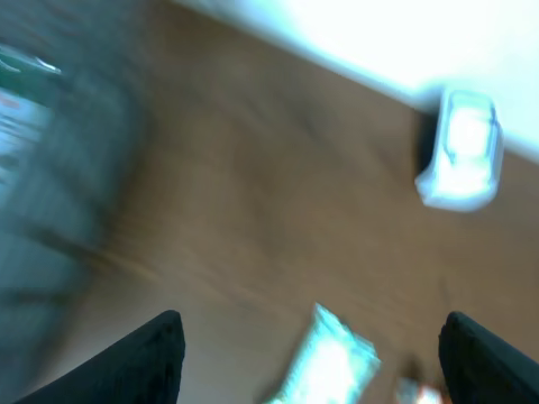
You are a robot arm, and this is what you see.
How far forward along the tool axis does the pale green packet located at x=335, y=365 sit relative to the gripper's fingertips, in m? 0.210
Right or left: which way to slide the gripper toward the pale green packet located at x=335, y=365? right
